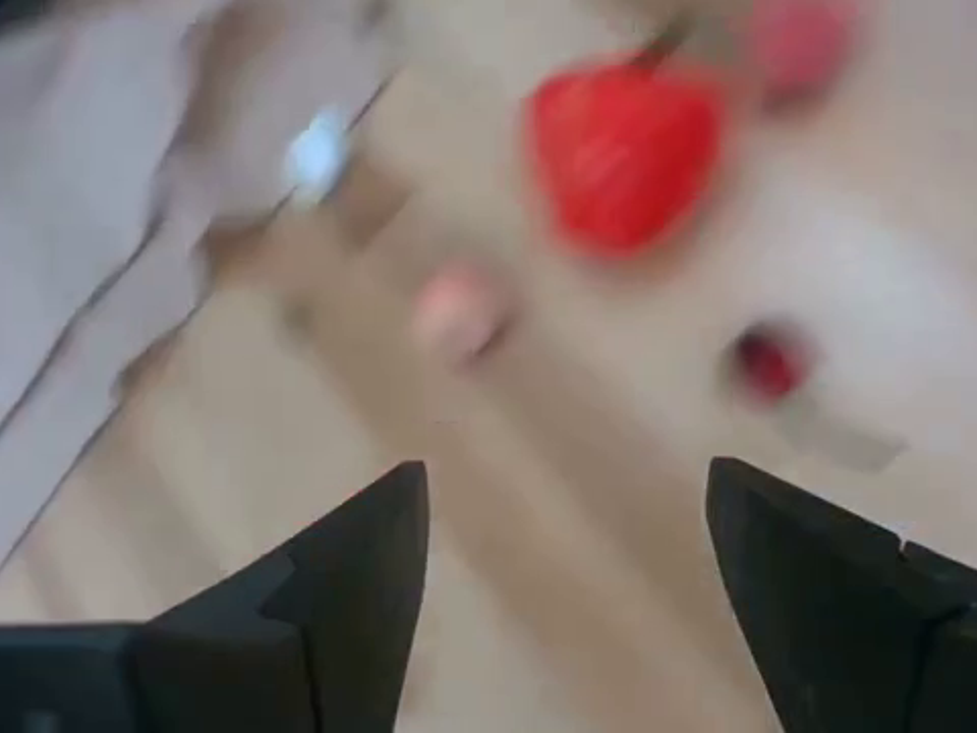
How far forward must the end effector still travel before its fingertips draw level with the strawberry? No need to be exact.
Roughly 91 mm
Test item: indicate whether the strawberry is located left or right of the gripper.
Right
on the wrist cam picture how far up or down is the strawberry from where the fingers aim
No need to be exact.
48 mm up
